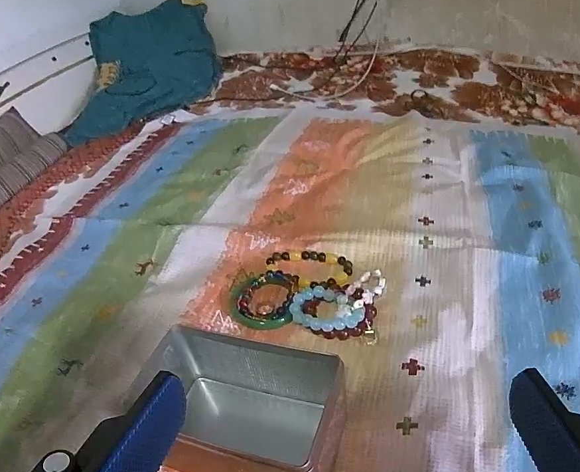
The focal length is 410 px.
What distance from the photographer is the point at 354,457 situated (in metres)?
0.263

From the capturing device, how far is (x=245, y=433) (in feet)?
0.956

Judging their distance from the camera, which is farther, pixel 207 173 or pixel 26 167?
pixel 26 167

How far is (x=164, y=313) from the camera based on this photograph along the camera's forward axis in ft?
1.333

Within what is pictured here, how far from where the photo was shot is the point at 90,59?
1.122m

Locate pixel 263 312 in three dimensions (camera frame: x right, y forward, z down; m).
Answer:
(-0.027, 0.408, 0.076)

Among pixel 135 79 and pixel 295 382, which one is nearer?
pixel 295 382

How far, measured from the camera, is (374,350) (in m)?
0.346

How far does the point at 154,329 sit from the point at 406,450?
26.5cm

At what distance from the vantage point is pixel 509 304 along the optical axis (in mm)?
361

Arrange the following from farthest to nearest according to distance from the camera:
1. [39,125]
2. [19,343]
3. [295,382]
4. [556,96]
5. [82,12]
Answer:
[82,12] → [39,125] → [556,96] → [19,343] → [295,382]

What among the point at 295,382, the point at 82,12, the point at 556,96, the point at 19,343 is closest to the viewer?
the point at 295,382

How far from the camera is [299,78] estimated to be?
0.995 meters

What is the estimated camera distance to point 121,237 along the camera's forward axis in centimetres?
54.0

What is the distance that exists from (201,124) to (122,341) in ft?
1.961

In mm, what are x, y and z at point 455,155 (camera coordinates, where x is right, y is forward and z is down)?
(266, 620, -135)

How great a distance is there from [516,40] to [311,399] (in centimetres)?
104.1

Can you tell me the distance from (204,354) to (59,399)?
0.548 ft

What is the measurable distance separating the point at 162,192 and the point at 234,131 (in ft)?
0.776

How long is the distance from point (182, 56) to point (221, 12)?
0.225 m

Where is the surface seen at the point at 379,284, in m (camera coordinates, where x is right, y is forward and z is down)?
(0.091, 0.405, 0.049)

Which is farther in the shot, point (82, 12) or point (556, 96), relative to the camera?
point (82, 12)

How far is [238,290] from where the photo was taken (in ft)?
1.414
